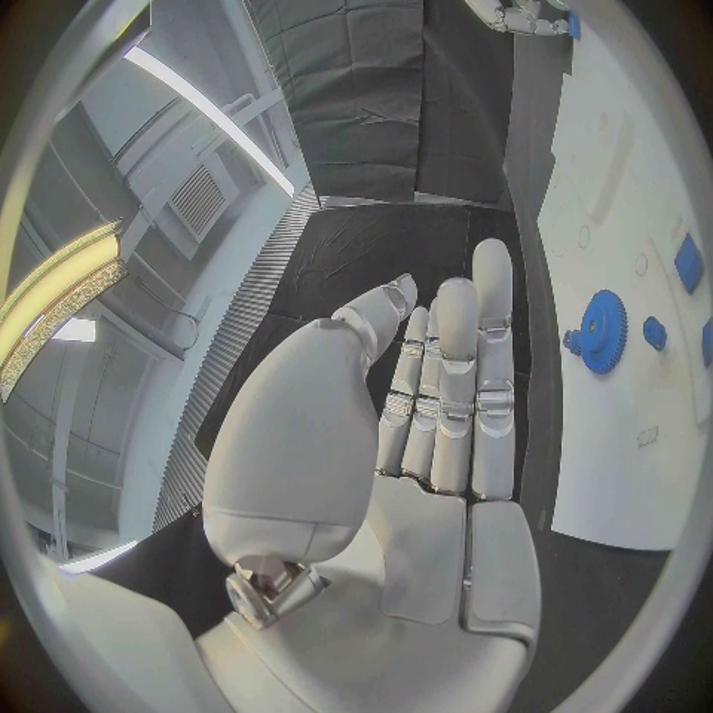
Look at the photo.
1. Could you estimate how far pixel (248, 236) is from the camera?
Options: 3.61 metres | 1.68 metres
1.68 metres
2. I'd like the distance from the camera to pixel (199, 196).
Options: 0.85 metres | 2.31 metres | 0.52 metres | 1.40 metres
1.40 metres
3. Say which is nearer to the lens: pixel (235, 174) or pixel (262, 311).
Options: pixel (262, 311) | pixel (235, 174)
pixel (262, 311)
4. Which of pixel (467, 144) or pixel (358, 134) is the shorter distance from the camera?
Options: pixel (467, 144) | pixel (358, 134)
pixel (467, 144)
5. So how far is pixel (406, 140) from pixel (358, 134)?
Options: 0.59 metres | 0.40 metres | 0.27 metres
0.27 metres
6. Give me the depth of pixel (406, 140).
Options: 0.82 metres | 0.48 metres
0.82 metres
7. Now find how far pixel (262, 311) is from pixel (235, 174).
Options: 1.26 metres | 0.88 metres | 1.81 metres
1.81 metres
